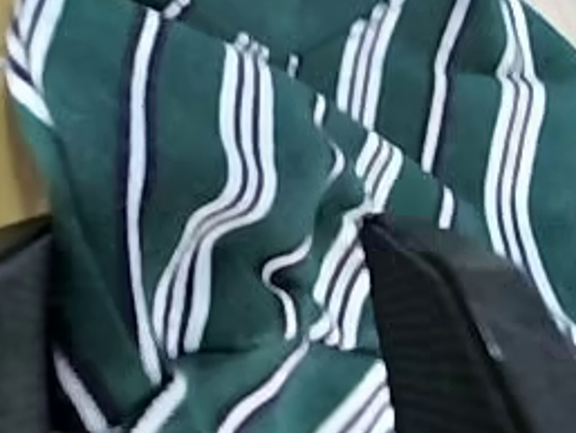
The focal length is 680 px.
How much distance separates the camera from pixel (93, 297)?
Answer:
9.4 centimetres.
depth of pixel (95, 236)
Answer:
Roughly 10.1 centimetres.
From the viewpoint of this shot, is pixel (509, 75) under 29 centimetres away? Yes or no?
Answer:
yes
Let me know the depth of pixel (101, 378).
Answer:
9.2 centimetres from the camera.
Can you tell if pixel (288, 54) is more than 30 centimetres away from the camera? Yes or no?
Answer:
no
